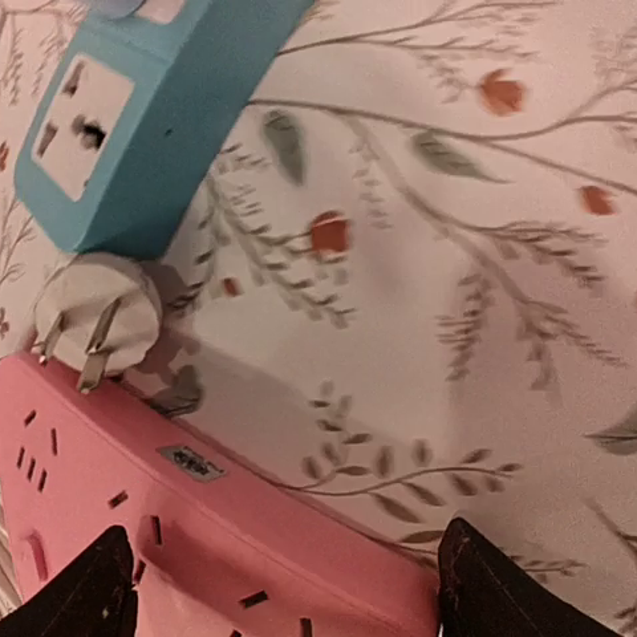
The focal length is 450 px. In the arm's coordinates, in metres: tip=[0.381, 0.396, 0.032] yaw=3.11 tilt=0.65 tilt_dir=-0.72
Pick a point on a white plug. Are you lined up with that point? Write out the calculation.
White plug: at (100, 317)
Going straight down, the gripper lands at: (284, 549)
Gap right in the image ≈ -0.051 m
Gap up in the image ≈ 0.052 m
Image right, in the arm's axes = (cos(yaw), sin(yaw)) = (cos(3.11), sin(3.11)) = (-1.000, 0.032)
Image up, in the arm's axes = (-sin(yaw), cos(yaw)) = (-0.032, -1.000)
Move = gap right * image right + gap up * image up = -0.051 * (-1.000, 0.032) + 0.052 * (-0.032, -1.000) = (0.049, -0.054) m
Target = tip + move = (0.381, 0.396) + (0.049, -0.054) = (0.430, 0.342) m
Distance to move = sqrt(0.049^2 + (-0.054)^2) = 0.073 m
Lined up (within 0.02 m)? 0.073 >= 0.02, so no
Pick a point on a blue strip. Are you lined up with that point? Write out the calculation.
Blue strip: at (158, 106)
Going straight down, the gripper lands at: (284, 549)
Gap right in the image ≈ -0.027 m
Gap up in the image ≈ 0.103 m
Image right, in the arm's axes = (cos(yaw), sin(yaw)) = (cos(3.11), sin(3.11)) = (-1.000, 0.032)
Image up, in the arm's axes = (-sin(yaw), cos(yaw)) = (-0.032, -1.000)
Move = gap right * image right + gap up * image up = -0.027 * (-1.000, 0.032) + 0.103 * (-0.032, -1.000) = (0.024, -0.104) m
Target = tip + move = (0.381, 0.396) + (0.024, -0.104) = (0.405, 0.292) m
Distance to move = sqrt(0.024^2 + (-0.104)^2) = 0.107 m
Lined up (within 0.02 m)? 0.107 >= 0.02, so no
